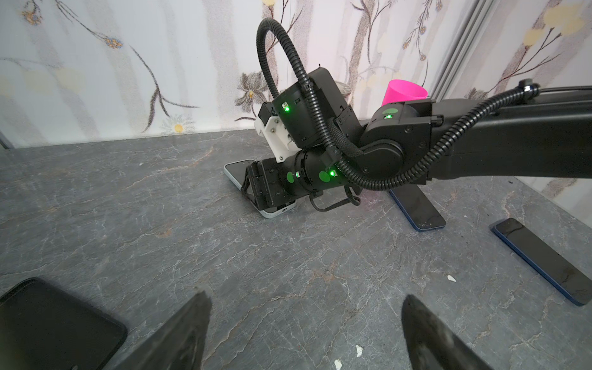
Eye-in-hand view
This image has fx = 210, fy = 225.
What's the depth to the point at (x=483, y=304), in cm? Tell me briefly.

Measured from the camera, the point at (x=483, y=304) is 30.1cm away.

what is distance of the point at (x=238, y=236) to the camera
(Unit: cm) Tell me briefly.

The camera is separated from the point at (x=238, y=236) by 34.4cm.

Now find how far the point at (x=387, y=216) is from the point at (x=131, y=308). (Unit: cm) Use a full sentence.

Measured in 3D, the distance from the point at (x=131, y=308) to the point at (x=387, y=216) is 40.7cm.

